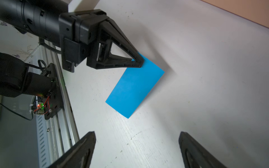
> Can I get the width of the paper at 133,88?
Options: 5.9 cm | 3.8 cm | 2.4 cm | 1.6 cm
5.9 cm
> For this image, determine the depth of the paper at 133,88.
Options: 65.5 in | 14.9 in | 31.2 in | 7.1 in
7.1 in
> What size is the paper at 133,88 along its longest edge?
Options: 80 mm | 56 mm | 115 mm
115 mm
